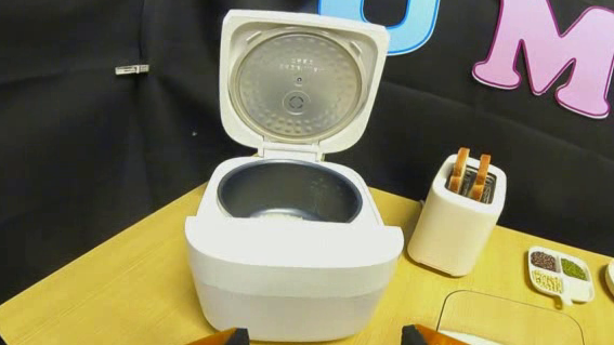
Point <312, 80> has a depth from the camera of 48.8 cm.
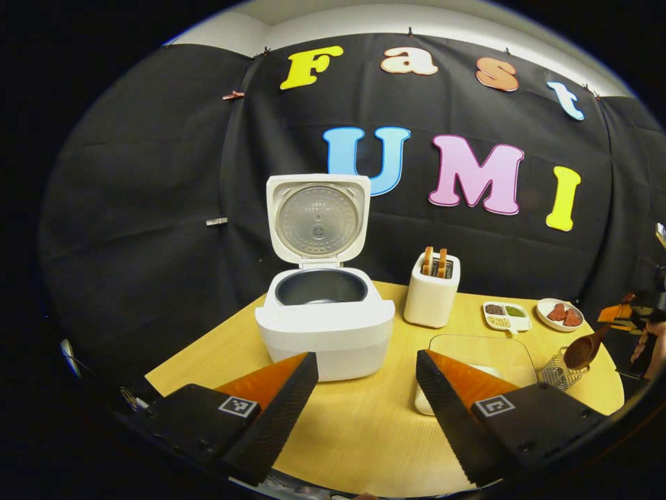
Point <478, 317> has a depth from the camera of 53.1 cm.
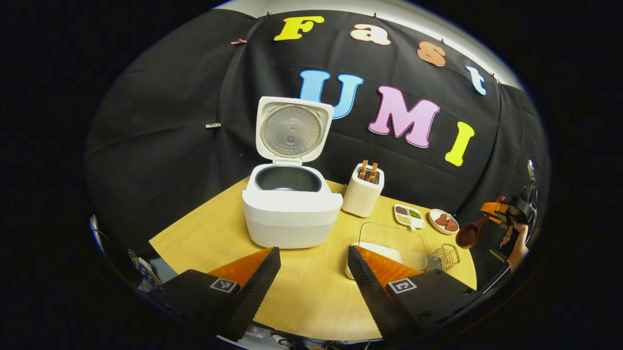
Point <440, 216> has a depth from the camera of 60.4 cm.
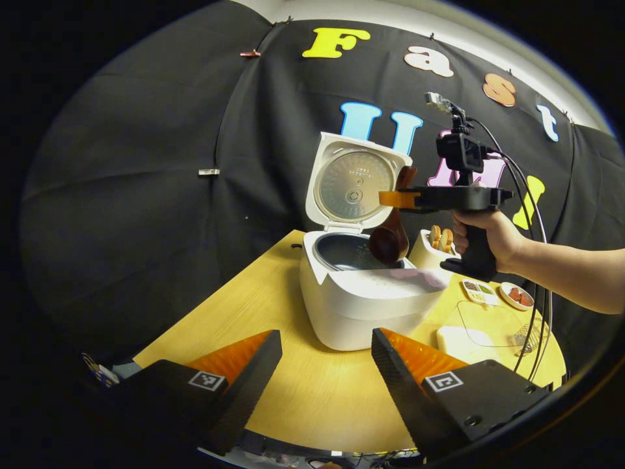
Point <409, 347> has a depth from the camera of 10.4 cm.
